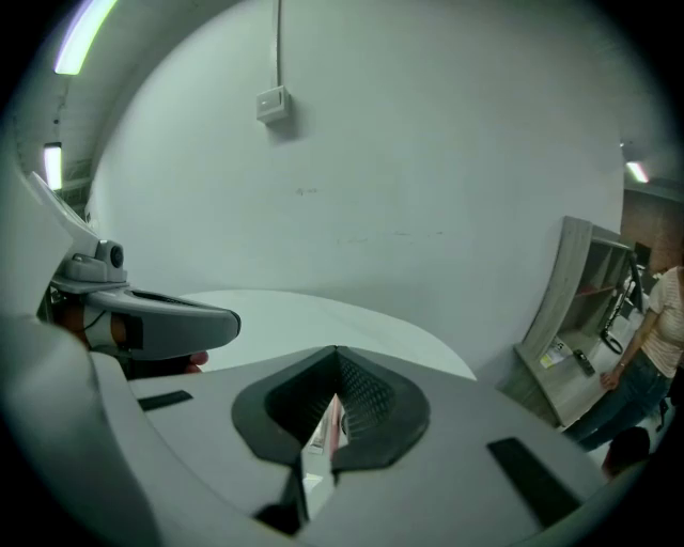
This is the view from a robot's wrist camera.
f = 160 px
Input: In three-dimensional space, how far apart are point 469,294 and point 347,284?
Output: Approximately 41.4 cm.
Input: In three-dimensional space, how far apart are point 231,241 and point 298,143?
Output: Approximately 40.4 cm.
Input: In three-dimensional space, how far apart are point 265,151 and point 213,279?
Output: Approximately 55.8 cm.
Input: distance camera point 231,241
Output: Approximately 52.0 cm.
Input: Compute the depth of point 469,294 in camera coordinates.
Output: Approximately 45.1 cm.
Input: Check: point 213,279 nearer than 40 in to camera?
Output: Yep.
